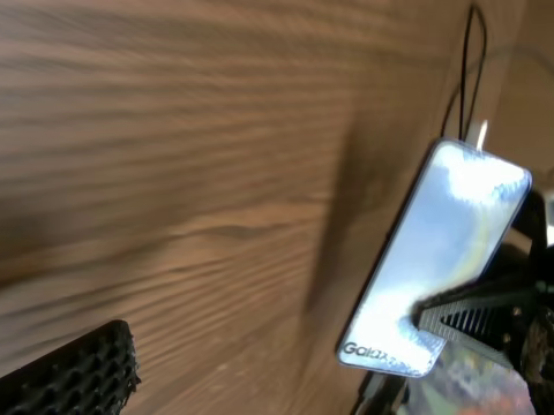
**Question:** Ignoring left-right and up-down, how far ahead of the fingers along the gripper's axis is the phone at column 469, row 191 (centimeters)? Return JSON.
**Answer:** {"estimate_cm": 13.5}

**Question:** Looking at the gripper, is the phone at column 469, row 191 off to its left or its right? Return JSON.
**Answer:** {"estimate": "right"}

